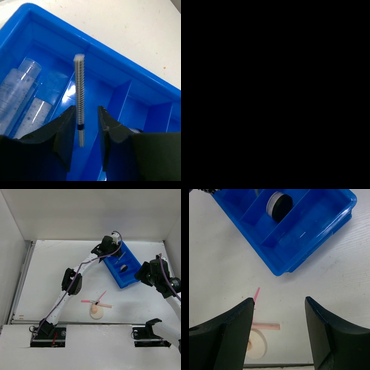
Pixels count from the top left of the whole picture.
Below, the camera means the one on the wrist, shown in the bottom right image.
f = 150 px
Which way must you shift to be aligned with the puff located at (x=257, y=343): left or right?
left
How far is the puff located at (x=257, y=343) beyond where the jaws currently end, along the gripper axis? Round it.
around 5cm
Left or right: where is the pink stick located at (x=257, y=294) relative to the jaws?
left
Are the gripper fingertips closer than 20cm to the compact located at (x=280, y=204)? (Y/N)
N
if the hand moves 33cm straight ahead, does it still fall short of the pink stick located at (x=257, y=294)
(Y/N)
N
